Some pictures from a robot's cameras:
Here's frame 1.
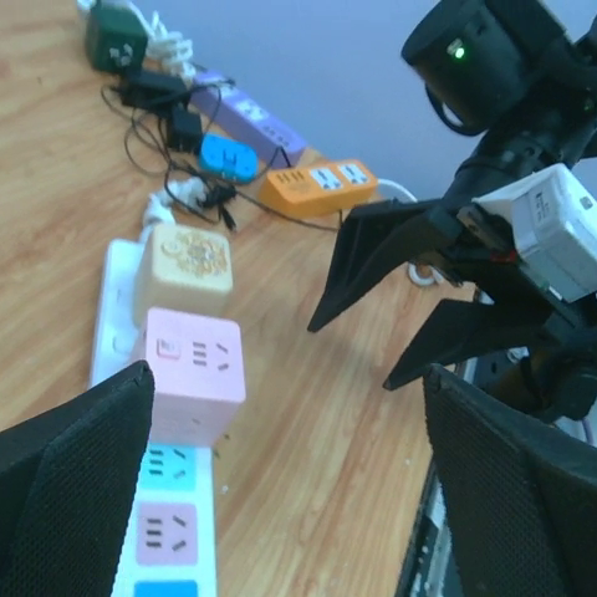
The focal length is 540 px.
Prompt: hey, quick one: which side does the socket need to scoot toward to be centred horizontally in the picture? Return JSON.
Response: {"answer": "right"}

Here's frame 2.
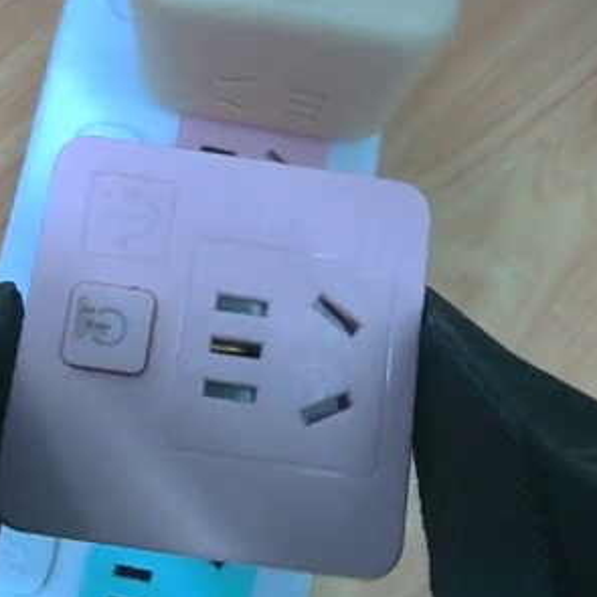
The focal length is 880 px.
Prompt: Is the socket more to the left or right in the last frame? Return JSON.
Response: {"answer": "left"}

